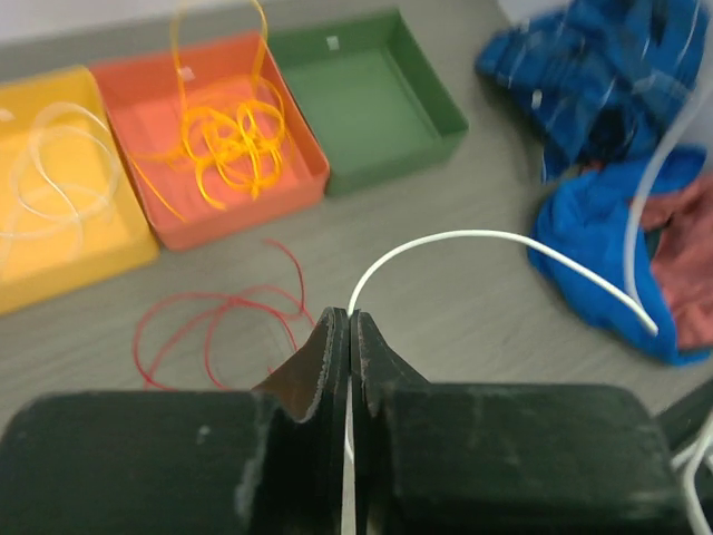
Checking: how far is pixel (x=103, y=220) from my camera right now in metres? Roughly 0.446m.
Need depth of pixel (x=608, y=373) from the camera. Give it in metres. 0.495m.
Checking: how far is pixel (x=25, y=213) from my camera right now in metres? Roughly 0.434m from the viewpoint.
